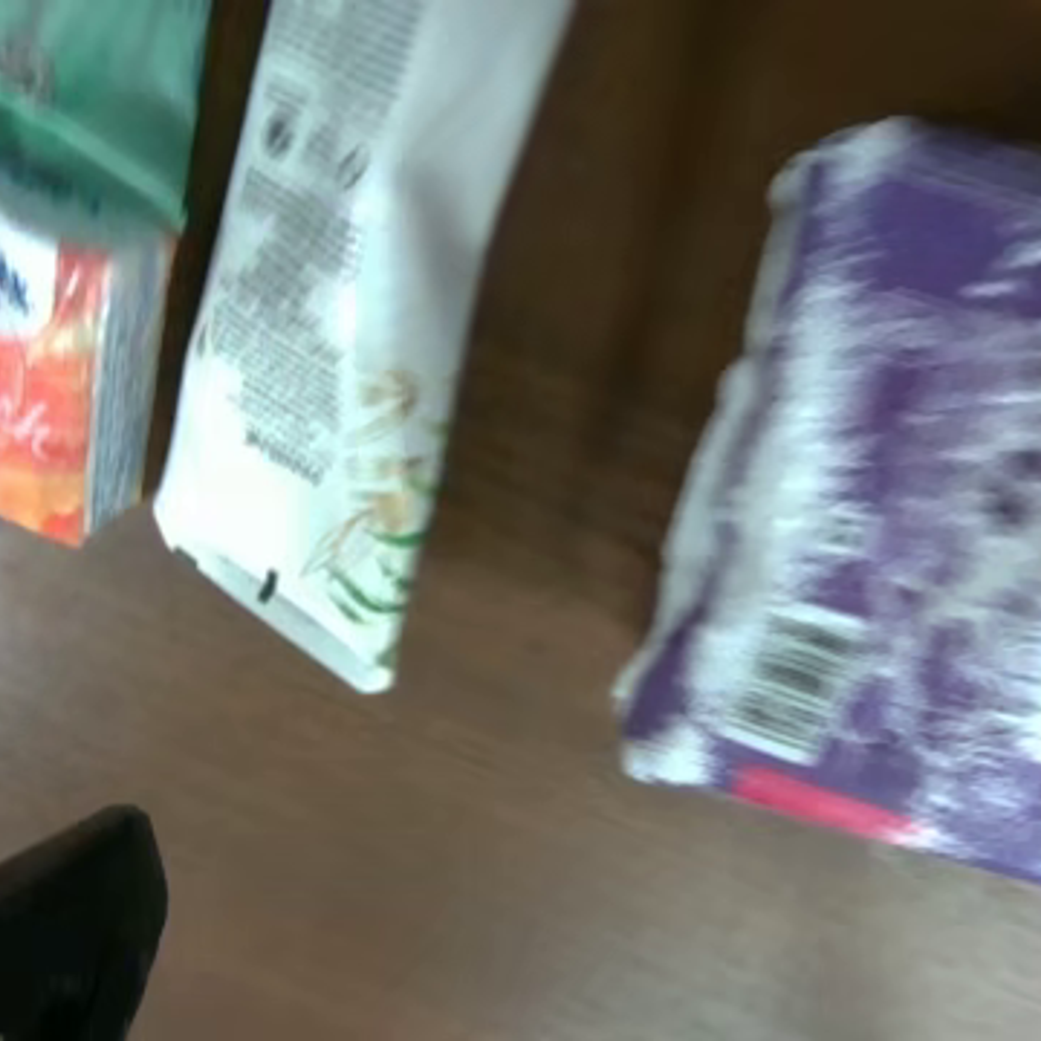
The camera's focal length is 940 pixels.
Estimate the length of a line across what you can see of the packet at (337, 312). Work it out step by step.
True size ≈ 4.7 cm
Edges: (209, 279), (464, 345)
Apparent size = √((464 - 209)² + (345 - 279)²) = 263 px
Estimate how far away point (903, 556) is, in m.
0.152
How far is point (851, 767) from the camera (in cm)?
17.1
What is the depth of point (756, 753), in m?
0.171
